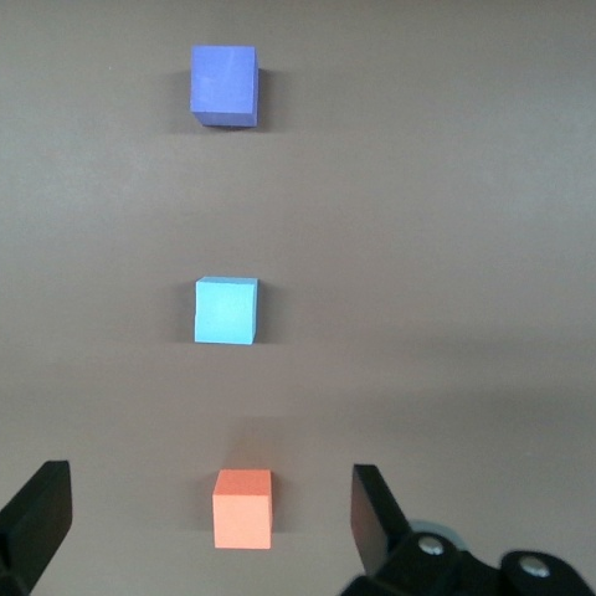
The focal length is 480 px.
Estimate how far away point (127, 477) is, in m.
0.583
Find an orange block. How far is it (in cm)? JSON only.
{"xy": [241, 509], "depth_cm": 52.0}
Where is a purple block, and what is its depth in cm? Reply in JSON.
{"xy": [222, 86], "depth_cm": 45.2}
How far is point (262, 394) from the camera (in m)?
0.556
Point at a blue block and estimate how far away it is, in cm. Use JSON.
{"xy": [226, 309], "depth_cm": 47.6}
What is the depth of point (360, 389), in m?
0.546
